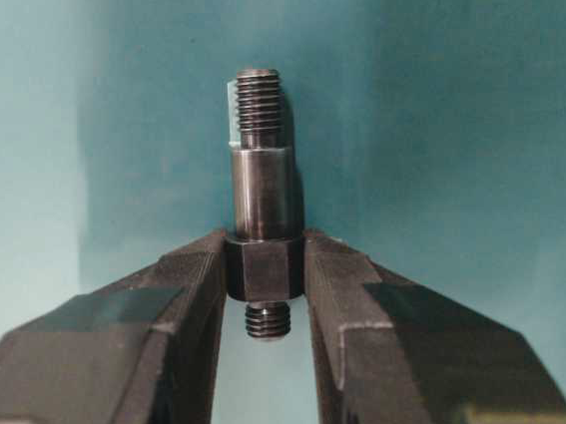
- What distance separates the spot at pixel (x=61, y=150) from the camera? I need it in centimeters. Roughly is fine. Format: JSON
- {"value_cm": 14}
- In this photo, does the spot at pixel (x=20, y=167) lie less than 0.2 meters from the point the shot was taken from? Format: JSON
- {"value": true}
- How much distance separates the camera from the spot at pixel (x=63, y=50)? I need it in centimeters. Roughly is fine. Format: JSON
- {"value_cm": 13}
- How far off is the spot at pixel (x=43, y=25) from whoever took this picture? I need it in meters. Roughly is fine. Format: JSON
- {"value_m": 0.13}
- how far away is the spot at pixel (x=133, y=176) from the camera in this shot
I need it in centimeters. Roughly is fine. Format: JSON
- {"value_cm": 14}
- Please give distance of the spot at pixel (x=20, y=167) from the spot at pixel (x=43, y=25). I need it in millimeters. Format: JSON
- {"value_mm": 29}
